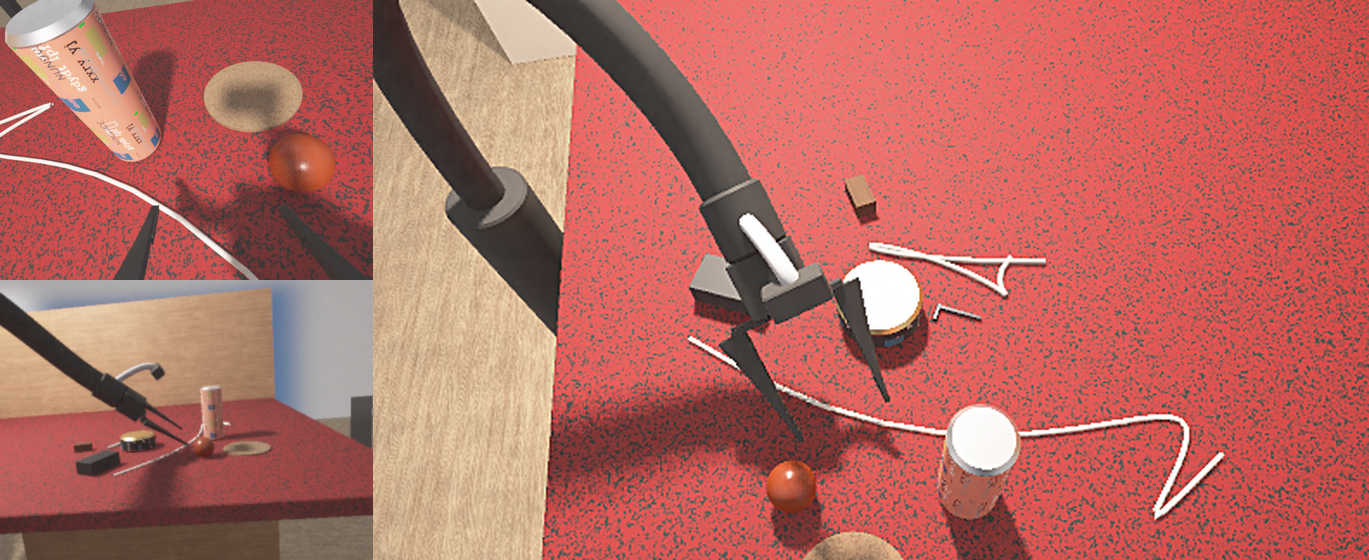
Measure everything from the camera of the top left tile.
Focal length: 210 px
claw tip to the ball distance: 6 centimeters
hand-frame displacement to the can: left by 8 centimeters, up by 8 centimeters, forward by 1 centimeter
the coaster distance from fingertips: 13 centimeters
